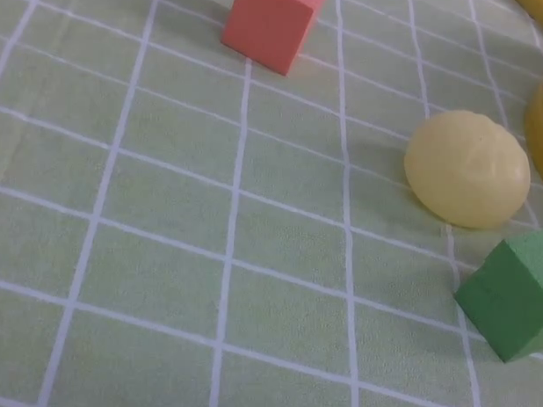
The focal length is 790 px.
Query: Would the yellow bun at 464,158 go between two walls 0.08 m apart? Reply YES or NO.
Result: YES
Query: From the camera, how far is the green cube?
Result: 0.281 m
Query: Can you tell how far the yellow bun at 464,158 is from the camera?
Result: 0.328 m
